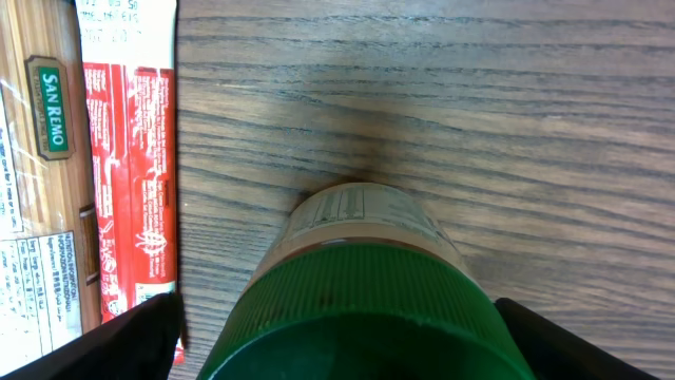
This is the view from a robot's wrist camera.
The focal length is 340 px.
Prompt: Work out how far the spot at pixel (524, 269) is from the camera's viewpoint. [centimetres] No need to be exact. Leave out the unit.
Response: 13

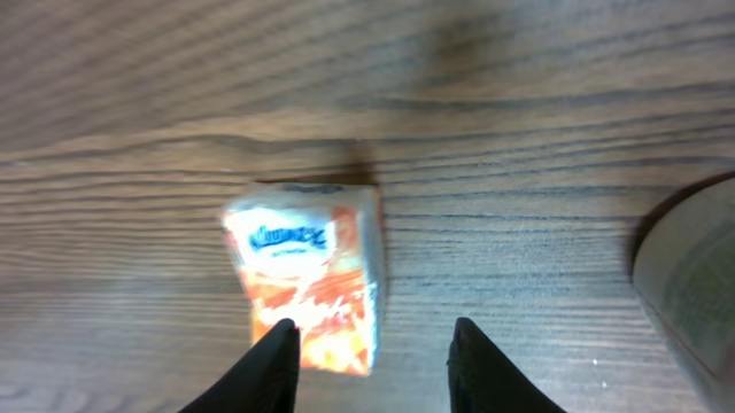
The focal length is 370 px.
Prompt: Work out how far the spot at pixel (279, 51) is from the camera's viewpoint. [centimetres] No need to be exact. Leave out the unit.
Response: 13

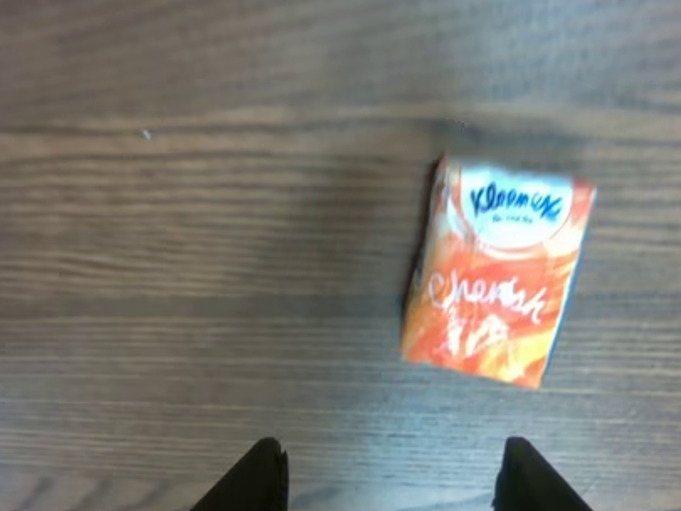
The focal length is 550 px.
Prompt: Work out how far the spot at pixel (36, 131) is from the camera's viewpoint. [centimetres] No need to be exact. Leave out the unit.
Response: 22

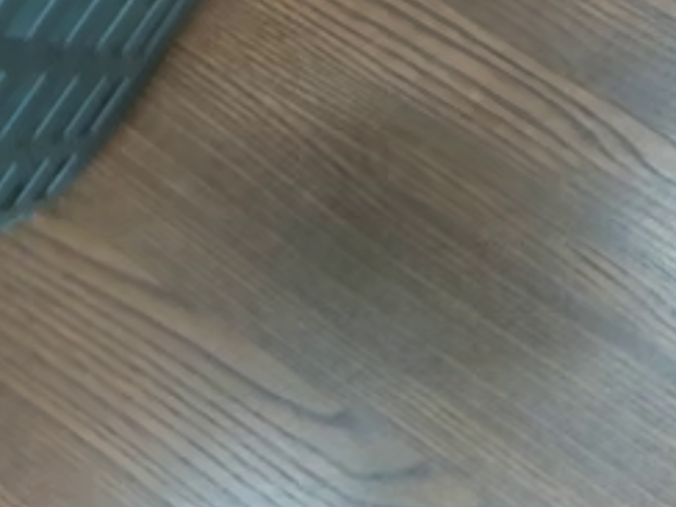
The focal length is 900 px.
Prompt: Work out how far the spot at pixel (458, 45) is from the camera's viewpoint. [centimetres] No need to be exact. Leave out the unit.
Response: 35

